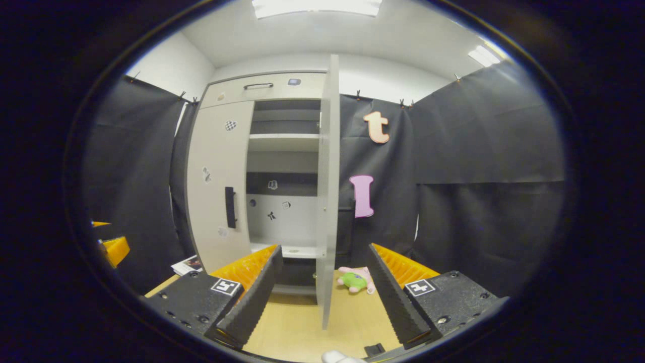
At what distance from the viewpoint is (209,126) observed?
0.439m

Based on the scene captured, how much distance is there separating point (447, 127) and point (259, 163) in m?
1.159

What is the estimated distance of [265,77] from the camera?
46.9 cm

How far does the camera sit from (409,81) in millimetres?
1154

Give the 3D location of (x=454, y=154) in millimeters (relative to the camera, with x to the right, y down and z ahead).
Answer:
(786, -211, 724)

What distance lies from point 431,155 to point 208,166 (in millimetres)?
1241

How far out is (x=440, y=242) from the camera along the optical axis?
0.821 m

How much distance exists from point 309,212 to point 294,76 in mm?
725

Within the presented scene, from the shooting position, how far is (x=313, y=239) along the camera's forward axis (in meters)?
0.822

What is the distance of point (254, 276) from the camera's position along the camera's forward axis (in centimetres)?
8.8

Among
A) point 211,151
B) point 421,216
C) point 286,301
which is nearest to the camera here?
point 211,151

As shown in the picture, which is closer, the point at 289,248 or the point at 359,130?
the point at 289,248

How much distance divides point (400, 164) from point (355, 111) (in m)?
0.554

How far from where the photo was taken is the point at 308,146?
619 mm

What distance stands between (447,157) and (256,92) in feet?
3.558

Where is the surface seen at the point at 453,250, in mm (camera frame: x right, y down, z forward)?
(818, 462, 691)

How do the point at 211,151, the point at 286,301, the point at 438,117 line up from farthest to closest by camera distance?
the point at 438,117
the point at 286,301
the point at 211,151

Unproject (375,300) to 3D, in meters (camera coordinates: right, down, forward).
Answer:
(0.263, 0.658, 0.591)

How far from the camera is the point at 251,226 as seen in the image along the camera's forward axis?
0.807 meters

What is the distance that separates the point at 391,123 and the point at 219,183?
47.52 inches

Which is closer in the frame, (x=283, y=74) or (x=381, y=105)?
(x=283, y=74)

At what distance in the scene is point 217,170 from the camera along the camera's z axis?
1.472ft

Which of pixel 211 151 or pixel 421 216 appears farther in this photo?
pixel 421 216
